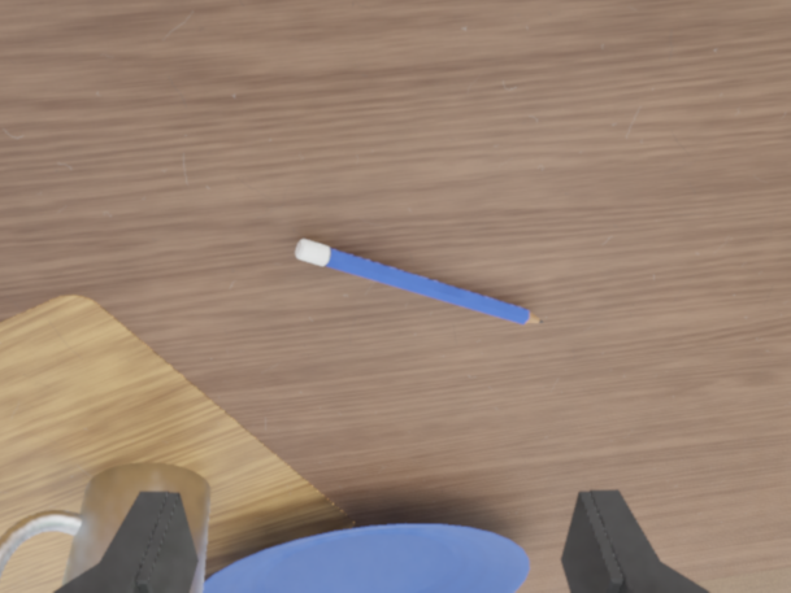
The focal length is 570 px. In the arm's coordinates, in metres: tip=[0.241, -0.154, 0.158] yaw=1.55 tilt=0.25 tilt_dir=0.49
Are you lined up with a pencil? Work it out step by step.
Pencil: at (411, 282)
Spot straight below the gripper: (337, 211)
Error right in the image ≈ 0.028 m
Error up in the image ≈ -0.032 m
Image right, in the arm's axes = (cos(yaw), sin(yaw)) = (cos(1.55), sin(1.55)) = (0.021, 1.000)
Image up, in the arm's axes = (-sin(yaw), cos(yaw)) = (-1.000, 0.021)
Move = error right × image right + error up × image up = 0.028 × (0.021, 1.000) + (-0.032) × (-1.000, 0.021) = (0.033, 0.027) m
Goal = tip + move = (0.241, -0.154) + (0.033, 0.027) = (0.274, -0.127) m
Length of the move = √(0.033² + 0.027²) = 0.043 m
Lined up (within 0.02 m)? 0.043 ≥ 0.02, so no
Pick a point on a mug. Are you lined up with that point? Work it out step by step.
Mug: at (104, 519)
Spot straight below the gripper: (337, 211)
Error right in the image ≈ -0.127 m
Error up in the image ≈ -0.154 m
Image right, in the arm's axes = (cos(yaw), sin(yaw)) = (cos(1.55), sin(1.55)) = (0.021, 1.000)
Image up, in the arm's axes = (-sin(yaw), cos(yaw)) = (-1.000, 0.021)
Move = error right × image right + error up × image up = -0.127 × (0.021, 1.000) + (-0.154) × (-1.000, 0.021) = (0.151, -0.130) m
Goal = tip + move = (0.241, -0.154) + (0.151, -0.130) = (0.392, -0.284) m
Length of the move = √(0.151² + (-0.130)²) = 0.199 m
Lined up (within 0.02 m)? 0.199 ≥ 0.02, so no
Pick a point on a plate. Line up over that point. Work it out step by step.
Plate: at (382, 563)
Spot straight below the gripper: (337, 211)
Error right in the image ≈ 0.016 m
Error up in the image ≈ -0.330 m
Image right, in the arm's axes = (cos(yaw), sin(yaw)) = (cos(1.55), sin(1.55)) = (0.021, 1.000)
Image up, in the arm's axes = (-sin(yaw), cos(yaw)) = (-1.000, 0.021)
Move = error right × image right + error up × image up = 0.016 × (0.021, 1.000) + (-0.330) × (-1.000, 0.021) = (0.330, 0.009) m
Goal = tip + move = (0.241, -0.154) + (0.330, 0.009) = (0.571, -0.145) m
Length of the move = √(0.330² + 0.009²) = 0.330 m
Lined up before the move (within 0.02 m)? 0.330 ≥ 0.02, so no
